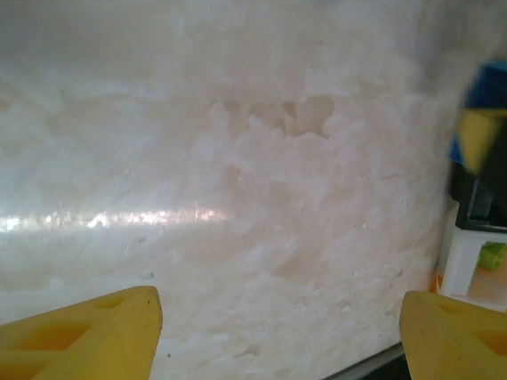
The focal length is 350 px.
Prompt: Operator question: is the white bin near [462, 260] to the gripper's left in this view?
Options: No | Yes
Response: No

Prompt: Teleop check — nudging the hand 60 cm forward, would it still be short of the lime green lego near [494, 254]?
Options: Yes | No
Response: No

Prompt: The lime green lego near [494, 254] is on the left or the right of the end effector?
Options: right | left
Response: right

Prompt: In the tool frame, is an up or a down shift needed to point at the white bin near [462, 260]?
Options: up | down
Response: down

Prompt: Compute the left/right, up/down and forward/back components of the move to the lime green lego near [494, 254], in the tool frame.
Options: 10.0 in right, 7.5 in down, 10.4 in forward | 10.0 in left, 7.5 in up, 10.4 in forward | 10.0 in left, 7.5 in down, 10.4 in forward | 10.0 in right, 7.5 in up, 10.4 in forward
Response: 10.0 in right, 7.5 in down, 10.4 in forward

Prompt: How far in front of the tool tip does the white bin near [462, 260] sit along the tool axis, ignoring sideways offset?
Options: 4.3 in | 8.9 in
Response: 8.9 in

